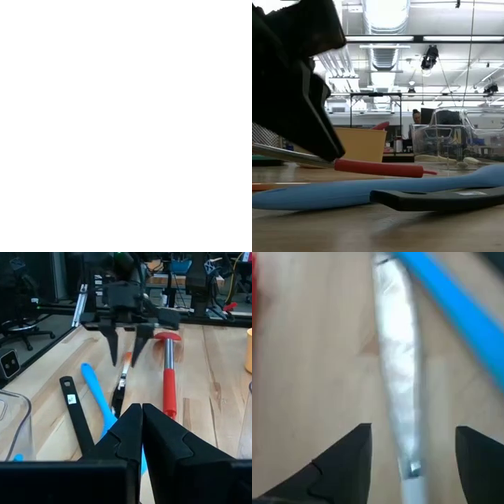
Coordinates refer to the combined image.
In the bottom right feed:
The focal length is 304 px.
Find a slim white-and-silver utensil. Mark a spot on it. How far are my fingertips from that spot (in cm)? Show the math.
Where the fingertips would meet: at (414, 437), depth ≈ 11.0 cm
Slim white-and-silver utensil: at (397, 373), depth ≈ 14.6 cm
Ahead = object depth − fingertip depth = 14.6 − 11.0 = 3.6 cm
Right of the fingertips ≈ -0.4 cm
Down from the fingertips ≈ -2.4 cm
Straight-line distance = √(ahead² + right² + down²) = √(3.6² + (-0.4)² + (-2.4)²) = 4.3 cm
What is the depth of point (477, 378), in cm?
15.0
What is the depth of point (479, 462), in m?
0.084
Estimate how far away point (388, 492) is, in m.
0.135
